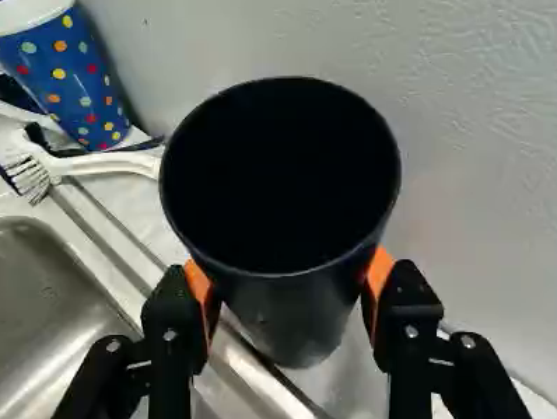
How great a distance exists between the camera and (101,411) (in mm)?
109

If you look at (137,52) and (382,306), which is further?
(137,52)

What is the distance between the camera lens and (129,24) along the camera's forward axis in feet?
0.870

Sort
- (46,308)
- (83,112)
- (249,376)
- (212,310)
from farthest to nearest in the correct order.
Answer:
(46,308), (83,112), (249,376), (212,310)

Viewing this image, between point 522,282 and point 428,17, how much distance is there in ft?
0.428

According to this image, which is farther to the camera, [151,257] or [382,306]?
[151,257]

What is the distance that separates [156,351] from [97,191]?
0.881 feet

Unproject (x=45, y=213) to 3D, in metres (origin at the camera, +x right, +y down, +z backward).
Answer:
(-0.229, 0.003, -0.334)

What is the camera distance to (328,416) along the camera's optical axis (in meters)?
0.213

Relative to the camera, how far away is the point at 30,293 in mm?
388

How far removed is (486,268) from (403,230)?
0.045 m

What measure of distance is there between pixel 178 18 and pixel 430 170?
18.3 centimetres

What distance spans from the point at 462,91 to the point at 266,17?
0.099 m

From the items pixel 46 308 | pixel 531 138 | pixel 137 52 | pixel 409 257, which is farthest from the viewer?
pixel 46 308

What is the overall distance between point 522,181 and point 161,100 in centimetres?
30.0

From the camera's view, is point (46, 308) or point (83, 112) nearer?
point (83, 112)

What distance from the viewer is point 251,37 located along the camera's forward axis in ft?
0.579

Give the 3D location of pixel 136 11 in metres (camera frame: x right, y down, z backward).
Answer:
(-0.107, -0.149, -0.244)

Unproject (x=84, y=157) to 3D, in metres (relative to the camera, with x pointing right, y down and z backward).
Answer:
(-0.189, -0.051, -0.328)

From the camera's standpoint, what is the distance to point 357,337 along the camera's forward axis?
0.236 m

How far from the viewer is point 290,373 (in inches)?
9.01

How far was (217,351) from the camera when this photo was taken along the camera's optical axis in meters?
0.242

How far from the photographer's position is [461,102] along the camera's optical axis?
0.398 ft
